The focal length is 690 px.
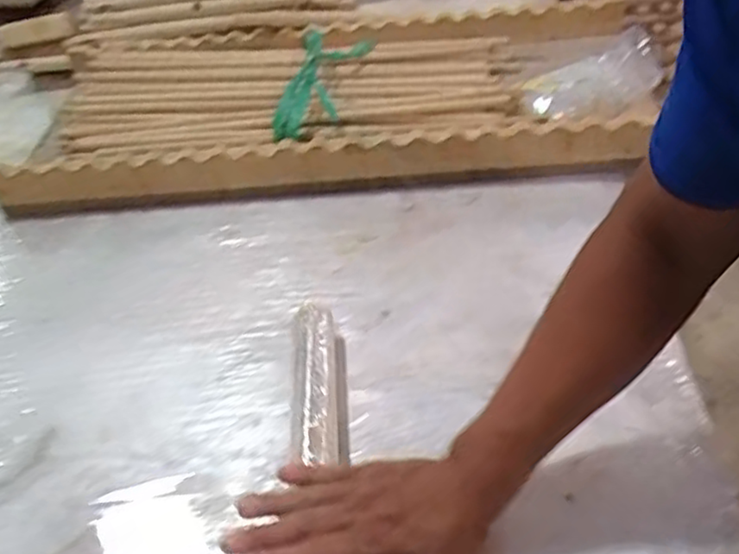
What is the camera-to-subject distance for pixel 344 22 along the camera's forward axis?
108.8 centimetres

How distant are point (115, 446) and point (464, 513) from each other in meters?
0.338

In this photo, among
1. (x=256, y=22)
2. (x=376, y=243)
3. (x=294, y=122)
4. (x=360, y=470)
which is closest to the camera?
(x=360, y=470)

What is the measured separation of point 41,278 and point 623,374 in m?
0.664

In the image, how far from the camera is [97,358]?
726mm

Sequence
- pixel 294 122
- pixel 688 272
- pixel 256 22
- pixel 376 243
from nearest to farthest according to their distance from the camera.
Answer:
pixel 688 272 → pixel 376 243 → pixel 294 122 → pixel 256 22

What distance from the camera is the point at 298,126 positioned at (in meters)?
0.903

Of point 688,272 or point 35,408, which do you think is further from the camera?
point 35,408

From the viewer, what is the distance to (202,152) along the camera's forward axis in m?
0.895

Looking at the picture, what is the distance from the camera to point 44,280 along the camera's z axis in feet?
2.695

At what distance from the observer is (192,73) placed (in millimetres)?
1059

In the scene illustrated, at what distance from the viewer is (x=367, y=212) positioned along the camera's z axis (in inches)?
33.30

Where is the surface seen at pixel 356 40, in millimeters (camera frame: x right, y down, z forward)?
(-18, -355, 1039)

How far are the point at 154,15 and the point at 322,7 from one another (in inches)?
10.52

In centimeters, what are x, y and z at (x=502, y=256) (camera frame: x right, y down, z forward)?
(14.8, -2.2, 76.0)

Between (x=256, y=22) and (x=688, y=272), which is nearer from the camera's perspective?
(x=688, y=272)

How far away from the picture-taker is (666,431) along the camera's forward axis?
59.7 cm

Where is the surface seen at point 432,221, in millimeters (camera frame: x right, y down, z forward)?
(76, -67, 830)

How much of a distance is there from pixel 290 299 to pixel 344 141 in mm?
225

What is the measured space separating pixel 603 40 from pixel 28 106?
92.4 centimetres

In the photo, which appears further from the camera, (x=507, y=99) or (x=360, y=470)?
(x=507, y=99)

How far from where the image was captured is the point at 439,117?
34.40 inches

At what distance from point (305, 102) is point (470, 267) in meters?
0.328
